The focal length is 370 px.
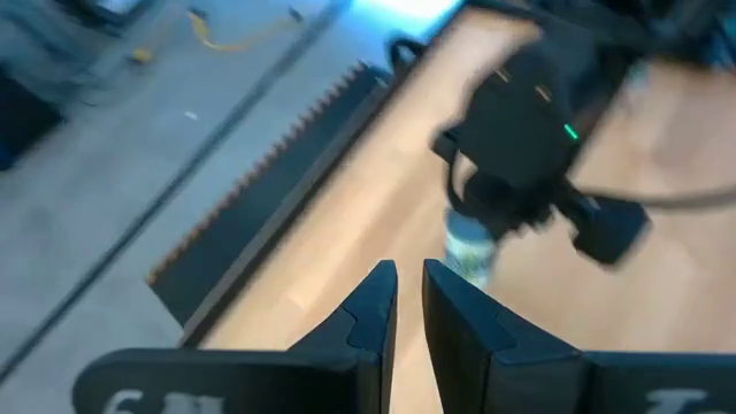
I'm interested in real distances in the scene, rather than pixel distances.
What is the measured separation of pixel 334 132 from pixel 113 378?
179.3 centimetres

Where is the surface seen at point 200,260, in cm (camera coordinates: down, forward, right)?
(21.5, 159.8, -73.6)

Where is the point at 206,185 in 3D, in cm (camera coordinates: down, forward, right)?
(-12.2, 181.6, -80.7)

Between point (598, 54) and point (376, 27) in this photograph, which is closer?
point (598, 54)

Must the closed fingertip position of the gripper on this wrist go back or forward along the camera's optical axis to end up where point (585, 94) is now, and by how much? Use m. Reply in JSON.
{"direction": "forward", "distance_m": 0.103}

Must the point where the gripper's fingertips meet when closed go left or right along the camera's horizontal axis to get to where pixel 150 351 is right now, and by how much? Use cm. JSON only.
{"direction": "left", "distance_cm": 3.1}

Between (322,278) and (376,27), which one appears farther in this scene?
(376,27)

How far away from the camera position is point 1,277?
1812 mm

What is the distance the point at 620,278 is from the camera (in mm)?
444

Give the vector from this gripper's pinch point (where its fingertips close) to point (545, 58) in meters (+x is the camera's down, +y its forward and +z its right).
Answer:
(-0.096, 0.076, 0.077)

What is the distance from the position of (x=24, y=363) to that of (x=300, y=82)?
70.48 inches

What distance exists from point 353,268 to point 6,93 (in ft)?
8.627

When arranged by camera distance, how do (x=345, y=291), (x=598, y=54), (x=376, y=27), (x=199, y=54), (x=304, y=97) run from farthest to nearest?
1. (x=199, y=54)
2. (x=376, y=27)
3. (x=304, y=97)
4. (x=345, y=291)
5. (x=598, y=54)

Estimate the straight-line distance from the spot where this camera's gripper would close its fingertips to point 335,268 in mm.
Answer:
427

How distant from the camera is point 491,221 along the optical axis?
0.272 metres

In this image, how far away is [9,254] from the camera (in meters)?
1.872

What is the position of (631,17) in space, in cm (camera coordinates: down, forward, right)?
(-11.2, 21.3, 15.1)

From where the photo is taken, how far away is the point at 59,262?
1782 mm

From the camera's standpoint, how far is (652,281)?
43.5cm

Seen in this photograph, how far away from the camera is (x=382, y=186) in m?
0.573

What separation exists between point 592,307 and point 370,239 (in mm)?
290

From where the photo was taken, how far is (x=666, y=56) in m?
0.573

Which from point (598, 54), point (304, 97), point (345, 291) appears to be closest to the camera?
point (598, 54)

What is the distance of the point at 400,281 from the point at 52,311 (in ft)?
6.259

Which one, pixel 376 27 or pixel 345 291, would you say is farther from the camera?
pixel 376 27

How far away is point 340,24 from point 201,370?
2.430 meters

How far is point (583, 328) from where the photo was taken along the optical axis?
428 mm
